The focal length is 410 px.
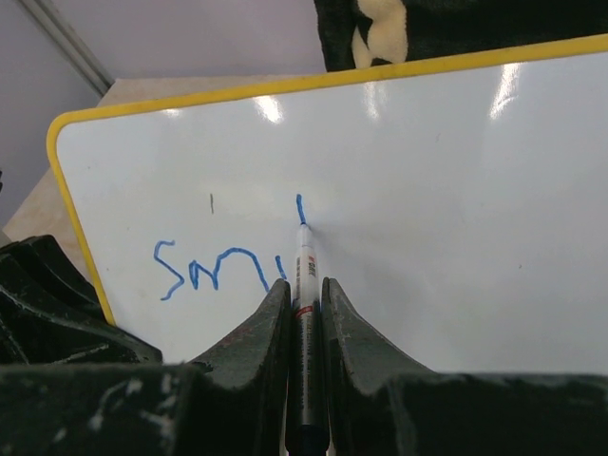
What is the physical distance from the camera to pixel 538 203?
0.164 meters

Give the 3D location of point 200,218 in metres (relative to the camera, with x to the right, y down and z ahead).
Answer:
(-0.057, -0.006, 0.229)

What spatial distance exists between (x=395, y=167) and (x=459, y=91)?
0.040 meters

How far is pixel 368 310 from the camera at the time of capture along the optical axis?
212 mm

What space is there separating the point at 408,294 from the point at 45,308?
0.748 ft

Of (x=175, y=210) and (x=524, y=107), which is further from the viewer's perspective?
(x=175, y=210)

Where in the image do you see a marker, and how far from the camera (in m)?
(304, 275), 0.150 m

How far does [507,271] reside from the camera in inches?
7.05

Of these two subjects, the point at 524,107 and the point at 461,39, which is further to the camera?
the point at 461,39

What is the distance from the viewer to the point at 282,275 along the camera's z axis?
8.86 inches

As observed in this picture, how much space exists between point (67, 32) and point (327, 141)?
2.308 feet

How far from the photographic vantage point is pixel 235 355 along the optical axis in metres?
0.081

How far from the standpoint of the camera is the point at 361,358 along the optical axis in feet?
0.261

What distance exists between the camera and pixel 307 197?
201 millimetres

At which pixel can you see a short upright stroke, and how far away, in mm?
(299,207), 205 mm

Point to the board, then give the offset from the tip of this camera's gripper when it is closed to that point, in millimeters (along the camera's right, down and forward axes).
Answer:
(507, 190), offset (82, -37, 18)

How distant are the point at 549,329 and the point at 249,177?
0.160 m

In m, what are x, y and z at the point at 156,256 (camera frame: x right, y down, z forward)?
(-0.089, 0.017, 0.251)

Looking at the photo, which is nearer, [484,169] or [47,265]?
[484,169]

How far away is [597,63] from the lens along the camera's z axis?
14.2 cm
